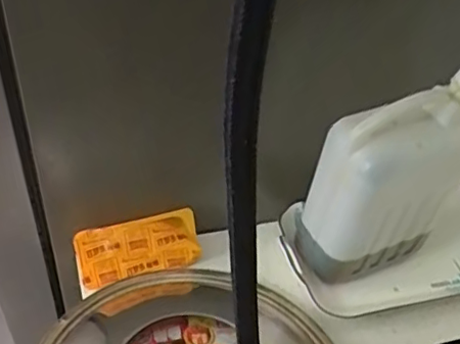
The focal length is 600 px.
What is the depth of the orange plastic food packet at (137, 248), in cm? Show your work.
Endpoints: (76, 266), (198, 240)
Actual span: about 15.4 cm
Span in the image = sqrt((198 - 76)^2 + (266 - 240)^2) = 125 px
Distance from the camera = focal length * actual span / span in the image = 600 * 15.4 / 125 = 73.9 cm
